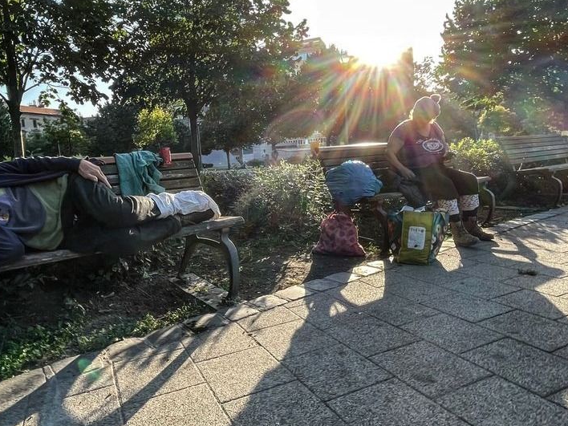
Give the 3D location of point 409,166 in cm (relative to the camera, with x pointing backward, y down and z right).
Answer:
(-510, -53, 139)

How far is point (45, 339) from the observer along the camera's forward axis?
289cm

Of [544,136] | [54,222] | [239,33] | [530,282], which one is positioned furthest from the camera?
[239,33]

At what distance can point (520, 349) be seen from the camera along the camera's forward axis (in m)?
2.60

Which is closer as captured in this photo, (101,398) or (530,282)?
(101,398)

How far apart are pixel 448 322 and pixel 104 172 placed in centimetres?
292

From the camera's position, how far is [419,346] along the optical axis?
105 inches

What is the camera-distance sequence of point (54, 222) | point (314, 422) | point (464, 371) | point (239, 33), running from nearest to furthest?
1. point (314, 422)
2. point (464, 371)
3. point (54, 222)
4. point (239, 33)

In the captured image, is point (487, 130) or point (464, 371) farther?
point (487, 130)

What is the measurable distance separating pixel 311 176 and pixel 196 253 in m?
2.22

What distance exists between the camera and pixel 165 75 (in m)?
12.1

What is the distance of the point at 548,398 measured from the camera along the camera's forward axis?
2102mm

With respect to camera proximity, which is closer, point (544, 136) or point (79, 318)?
point (79, 318)

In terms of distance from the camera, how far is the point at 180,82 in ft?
40.8

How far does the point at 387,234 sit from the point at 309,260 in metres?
0.86

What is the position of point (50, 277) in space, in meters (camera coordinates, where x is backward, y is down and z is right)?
(-3.61, 0.56, -2.05)

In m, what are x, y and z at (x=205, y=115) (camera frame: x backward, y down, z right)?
(-17.70, -4.00, -3.28)

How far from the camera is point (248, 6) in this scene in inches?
478

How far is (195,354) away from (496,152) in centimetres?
718

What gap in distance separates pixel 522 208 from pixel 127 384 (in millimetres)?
6988

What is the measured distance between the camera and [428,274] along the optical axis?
4138mm

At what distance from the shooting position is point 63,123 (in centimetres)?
1486

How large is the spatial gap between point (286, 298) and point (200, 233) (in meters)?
0.91
